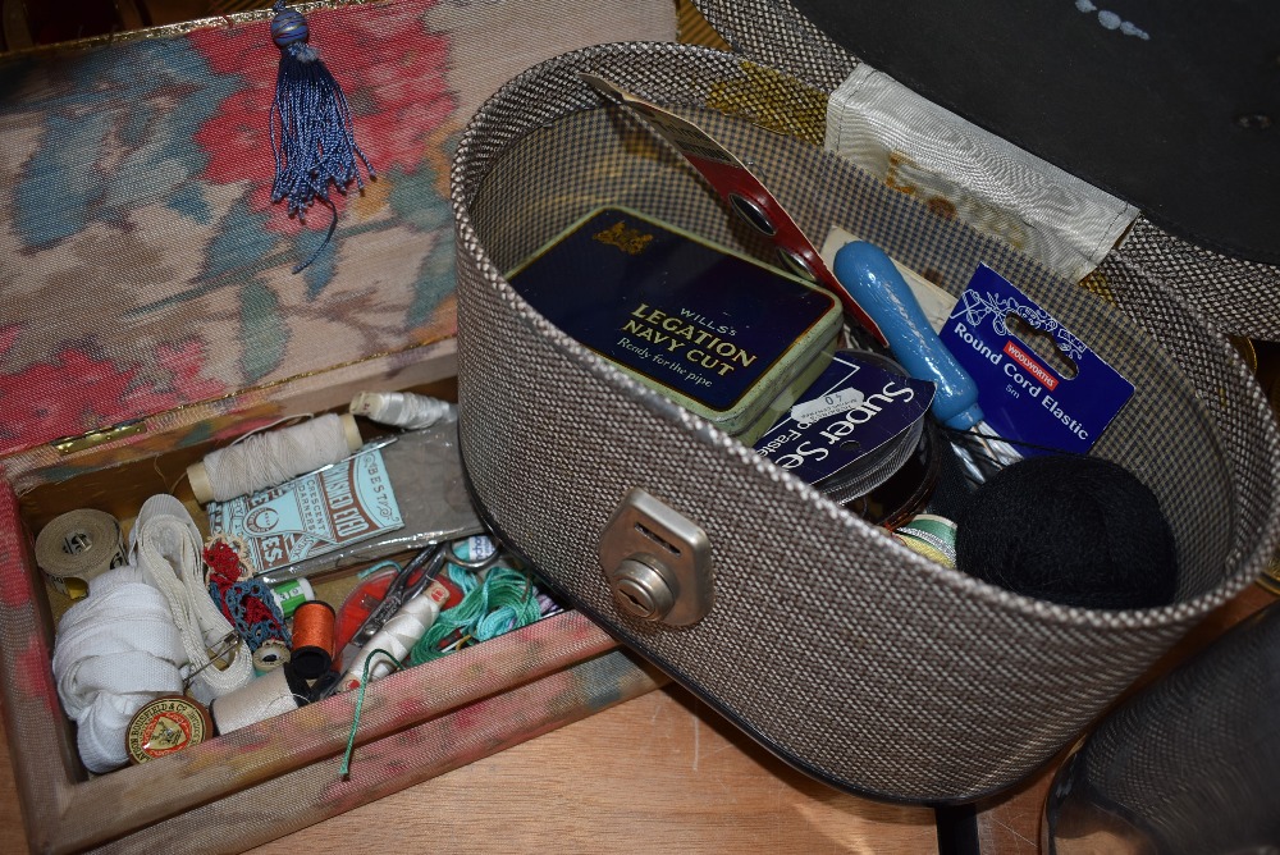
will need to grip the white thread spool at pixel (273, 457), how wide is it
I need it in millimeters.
24 millimetres
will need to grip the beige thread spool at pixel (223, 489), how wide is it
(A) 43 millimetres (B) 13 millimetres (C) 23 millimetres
(C) 23 millimetres
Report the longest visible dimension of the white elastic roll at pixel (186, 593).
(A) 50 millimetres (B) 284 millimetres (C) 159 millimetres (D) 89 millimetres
(D) 89 millimetres
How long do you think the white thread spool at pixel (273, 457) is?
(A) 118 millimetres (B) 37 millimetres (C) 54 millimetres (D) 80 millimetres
(D) 80 millimetres
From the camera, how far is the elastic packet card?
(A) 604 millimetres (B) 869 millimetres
(A) 604 millimetres
